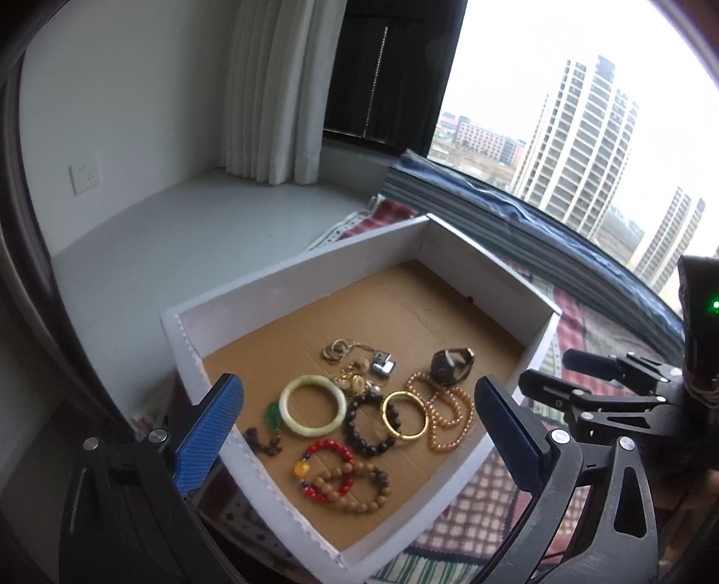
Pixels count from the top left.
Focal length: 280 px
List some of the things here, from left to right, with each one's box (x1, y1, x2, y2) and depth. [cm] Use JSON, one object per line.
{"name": "white cardboard box", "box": [161, 215, 560, 584], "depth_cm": 28.6}
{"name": "jade bangle", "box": [279, 375, 346, 438], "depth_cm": 32.6}
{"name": "red bead bracelet", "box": [293, 439, 354, 502], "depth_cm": 24.4}
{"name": "brown wooden bead bracelet", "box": [313, 462, 391, 514], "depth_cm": 25.2}
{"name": "silver keychain", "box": [322, 339, 396, 379], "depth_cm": 36.0}
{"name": "black bead bracelet", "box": [343, 393, 400, 458], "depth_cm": 28.1}
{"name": "pearl necklace", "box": [405, 372, 474, 453], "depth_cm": 34.3}

